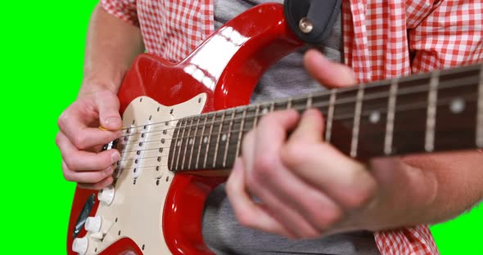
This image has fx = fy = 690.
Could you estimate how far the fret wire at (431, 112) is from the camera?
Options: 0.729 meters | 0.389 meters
0.389 meters

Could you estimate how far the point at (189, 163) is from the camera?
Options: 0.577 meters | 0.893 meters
0.577 meters

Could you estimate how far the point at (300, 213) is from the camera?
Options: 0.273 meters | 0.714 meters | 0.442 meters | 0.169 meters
0.442 meters

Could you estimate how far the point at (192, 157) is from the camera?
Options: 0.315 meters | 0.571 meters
0.571 meters

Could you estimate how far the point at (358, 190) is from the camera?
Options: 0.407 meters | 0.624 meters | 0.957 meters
0.407 meters

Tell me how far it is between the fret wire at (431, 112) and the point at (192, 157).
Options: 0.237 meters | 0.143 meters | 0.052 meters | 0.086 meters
0.237 meters

